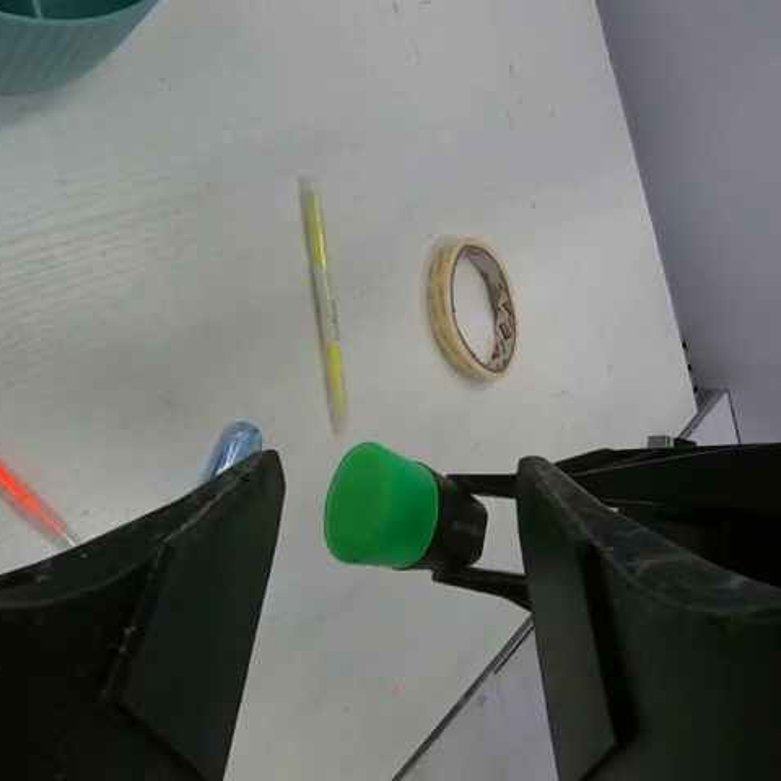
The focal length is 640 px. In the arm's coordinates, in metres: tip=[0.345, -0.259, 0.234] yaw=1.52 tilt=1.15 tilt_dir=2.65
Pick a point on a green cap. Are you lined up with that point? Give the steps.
Green cap: pixel (383, 497)
Where the gripper would land if lowered straight down: (396, 468)
Error right in the picture: about -0.009 m
Error up in the picture: about -0.006 m
Picture right, in the arm's axes = (cos(yaw), sin(yaw)) = (cos(1.52), sin(1.52)) = (0.051, 0.999)
Picture up, in the arm's axes = (-sin(yaw), cos(yaw)) = (-0.999, 0.051)
Move = error right * picture right + error up * picture up = -0.009 * (0.051, 0.999) + (-0.006) * (-0.999, 0.051) = (0.006, -0.009) m
Goal = tip + move = (0.345, -0.259) + (0.006, -0.009) = (0.351, -0.268) m
Distance to move = sqrt(0.006^2 + (-0.009)^2) = 0.011 m
Lined up (within 0.02 m)? 0.011 < 0.02, so yes
